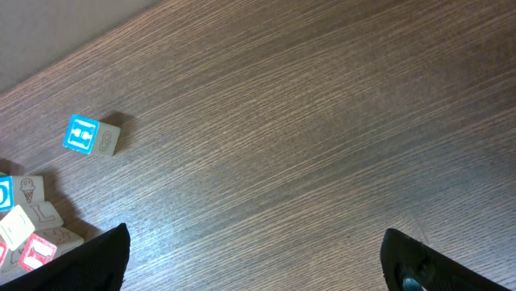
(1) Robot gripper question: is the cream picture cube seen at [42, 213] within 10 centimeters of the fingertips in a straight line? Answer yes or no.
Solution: no
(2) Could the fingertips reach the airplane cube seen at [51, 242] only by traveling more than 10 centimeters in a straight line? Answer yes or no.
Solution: yes
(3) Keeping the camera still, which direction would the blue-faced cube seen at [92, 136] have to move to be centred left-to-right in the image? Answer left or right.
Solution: right
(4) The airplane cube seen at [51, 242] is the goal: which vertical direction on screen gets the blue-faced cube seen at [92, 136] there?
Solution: down
